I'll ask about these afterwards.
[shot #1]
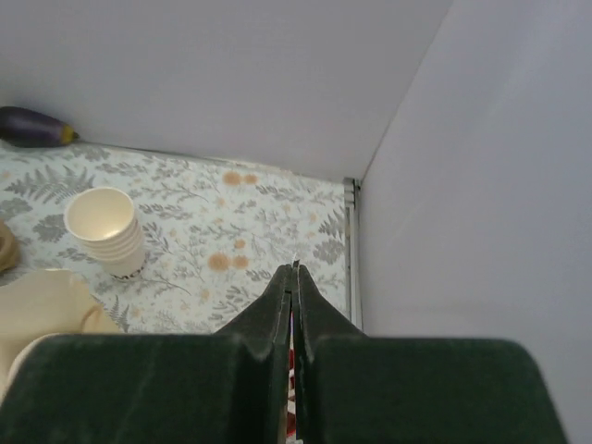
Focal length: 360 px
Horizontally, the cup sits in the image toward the left.
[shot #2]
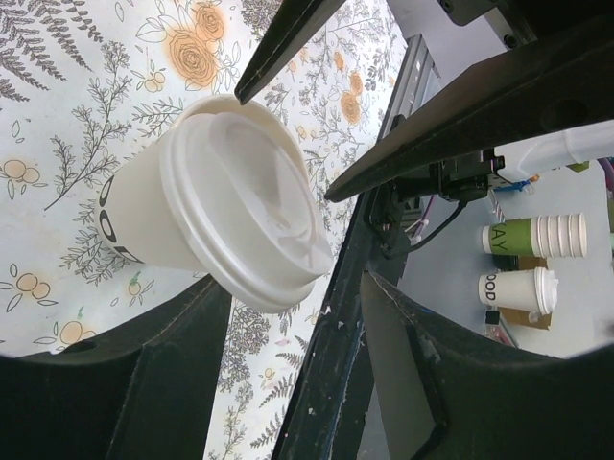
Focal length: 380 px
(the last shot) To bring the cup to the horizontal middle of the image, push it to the left.
